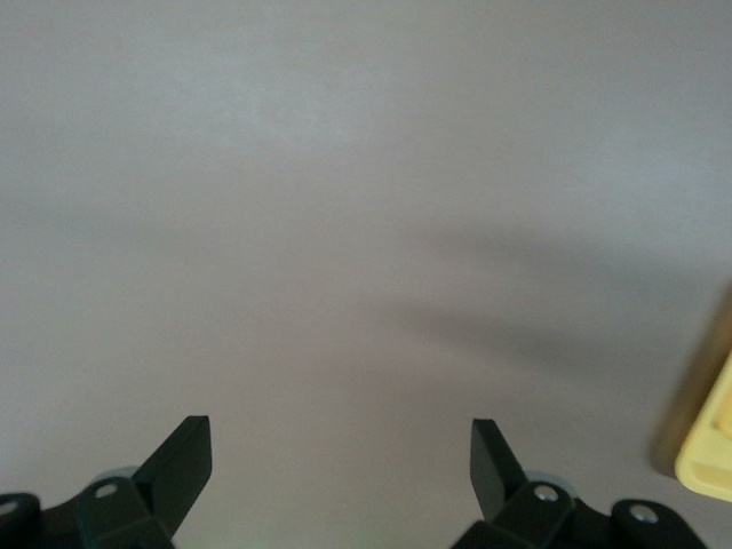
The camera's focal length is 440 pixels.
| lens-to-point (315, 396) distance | 518 mm. |
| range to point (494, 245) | 461 mm. |
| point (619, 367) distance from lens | 483 mm. |
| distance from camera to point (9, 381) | 549 mm. |
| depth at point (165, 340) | 516 mm. |
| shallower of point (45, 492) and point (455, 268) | Point (455, 268). |
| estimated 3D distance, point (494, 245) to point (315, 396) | 265 mm. |
